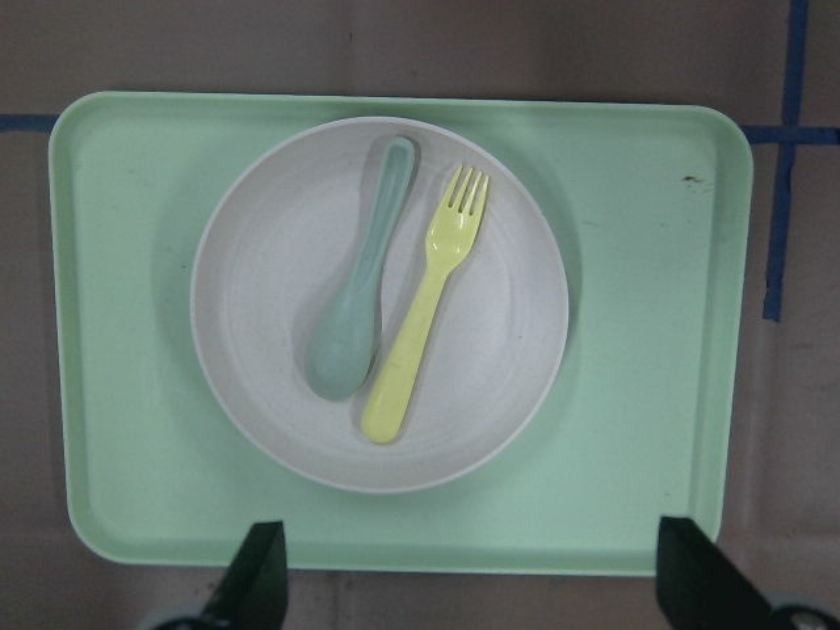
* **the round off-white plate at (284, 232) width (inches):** 7.9
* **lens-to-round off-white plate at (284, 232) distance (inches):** 13.2
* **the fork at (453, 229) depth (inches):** 13.0
